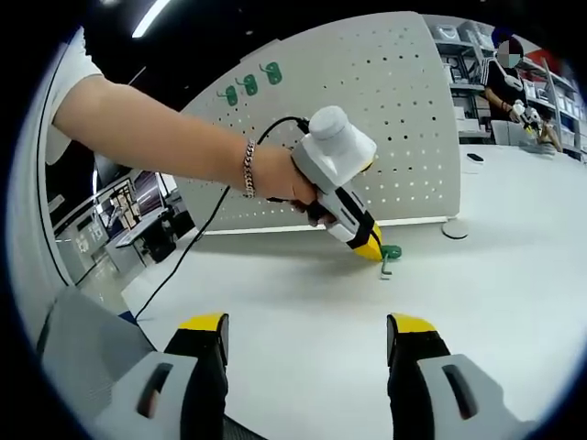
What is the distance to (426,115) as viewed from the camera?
21.2 centimetres

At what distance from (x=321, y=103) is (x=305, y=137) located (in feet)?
0.440

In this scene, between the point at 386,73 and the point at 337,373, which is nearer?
the point at 337,373

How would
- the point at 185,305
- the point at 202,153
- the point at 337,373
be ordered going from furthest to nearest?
the point at 185,305, the point at 202,153, the point at 337,373

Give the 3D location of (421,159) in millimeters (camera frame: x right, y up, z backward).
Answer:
(183, 103, -253)

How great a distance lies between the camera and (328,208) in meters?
0.211

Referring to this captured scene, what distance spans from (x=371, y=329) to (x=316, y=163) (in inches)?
7.11

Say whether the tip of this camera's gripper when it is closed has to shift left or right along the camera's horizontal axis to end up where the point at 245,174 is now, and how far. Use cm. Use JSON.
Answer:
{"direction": "left", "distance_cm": 7.6}

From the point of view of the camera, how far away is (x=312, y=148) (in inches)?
7.14

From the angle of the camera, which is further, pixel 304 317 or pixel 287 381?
pixel 304 317

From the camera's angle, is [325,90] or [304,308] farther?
[325,90]

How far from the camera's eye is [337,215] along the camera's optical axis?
0.215 m

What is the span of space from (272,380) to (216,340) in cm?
12.5

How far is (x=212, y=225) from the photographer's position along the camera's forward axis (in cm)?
54.7

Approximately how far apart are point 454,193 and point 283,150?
282 millimetres

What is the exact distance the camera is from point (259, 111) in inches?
12.09

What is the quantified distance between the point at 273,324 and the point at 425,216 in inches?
11.74

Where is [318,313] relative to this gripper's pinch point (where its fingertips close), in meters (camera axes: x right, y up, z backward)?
(0.006, -0.050, -0.089)

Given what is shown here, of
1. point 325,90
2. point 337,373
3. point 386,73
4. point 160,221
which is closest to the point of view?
point 337,373

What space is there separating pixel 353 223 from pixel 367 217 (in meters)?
0.038

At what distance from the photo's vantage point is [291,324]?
0.692ft

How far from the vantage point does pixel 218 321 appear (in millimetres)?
91

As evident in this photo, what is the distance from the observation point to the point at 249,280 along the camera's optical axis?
1.024 ft

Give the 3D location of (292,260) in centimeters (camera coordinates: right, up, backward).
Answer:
(-2.1, -6.1, -33.1)

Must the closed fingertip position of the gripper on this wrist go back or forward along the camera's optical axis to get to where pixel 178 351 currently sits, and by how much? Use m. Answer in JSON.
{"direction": "back", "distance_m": 0.069}

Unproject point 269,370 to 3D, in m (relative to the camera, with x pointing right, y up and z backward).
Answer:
(-0.037, -0.153, -0.160)

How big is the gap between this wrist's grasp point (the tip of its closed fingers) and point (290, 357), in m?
0.098
